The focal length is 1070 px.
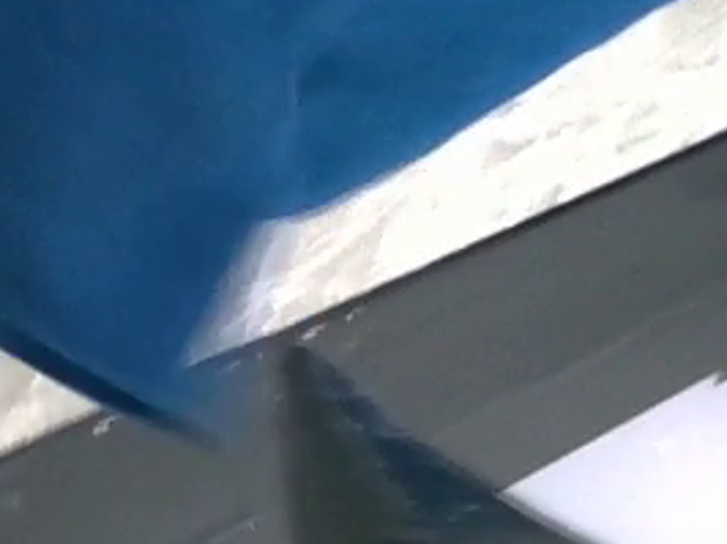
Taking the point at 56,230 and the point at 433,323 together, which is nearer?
the point at 56,230

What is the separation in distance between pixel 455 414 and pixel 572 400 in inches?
2.26

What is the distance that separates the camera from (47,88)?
20.6 cm

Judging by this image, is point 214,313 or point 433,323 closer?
point 214,313

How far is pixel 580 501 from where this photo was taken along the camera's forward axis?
0.445m

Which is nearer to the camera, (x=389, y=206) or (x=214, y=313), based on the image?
(x=214, y=313)

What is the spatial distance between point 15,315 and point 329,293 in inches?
3.78

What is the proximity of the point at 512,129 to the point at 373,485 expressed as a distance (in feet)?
0.720

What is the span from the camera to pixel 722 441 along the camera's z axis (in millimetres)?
490

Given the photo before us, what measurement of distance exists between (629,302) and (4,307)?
229mm

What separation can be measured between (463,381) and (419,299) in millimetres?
46

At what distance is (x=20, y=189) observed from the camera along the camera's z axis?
0.212m

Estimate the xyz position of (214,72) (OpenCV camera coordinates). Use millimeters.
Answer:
(-32, -43, 227)

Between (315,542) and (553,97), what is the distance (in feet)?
0.698

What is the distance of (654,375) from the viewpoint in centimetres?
42.1

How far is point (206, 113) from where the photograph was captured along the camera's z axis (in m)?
0.232

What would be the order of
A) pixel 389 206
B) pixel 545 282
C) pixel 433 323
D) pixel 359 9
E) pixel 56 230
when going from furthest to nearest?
pixel 545 282 → pixel 433 323 → pixel 389 206 → pixel 359 9 → pixel 56 230

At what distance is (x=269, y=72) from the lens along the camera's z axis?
0.777ft

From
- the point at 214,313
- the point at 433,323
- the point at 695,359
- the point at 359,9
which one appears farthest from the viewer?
the point at 695,359

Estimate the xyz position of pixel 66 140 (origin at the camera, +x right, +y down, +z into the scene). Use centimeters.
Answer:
(-6.1, -2.7, 21.4)

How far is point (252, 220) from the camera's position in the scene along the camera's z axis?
260 millimetres

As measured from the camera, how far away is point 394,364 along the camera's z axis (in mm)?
328

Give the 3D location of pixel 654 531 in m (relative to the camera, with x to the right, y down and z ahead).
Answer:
(0.125, 0.114, 0.502)
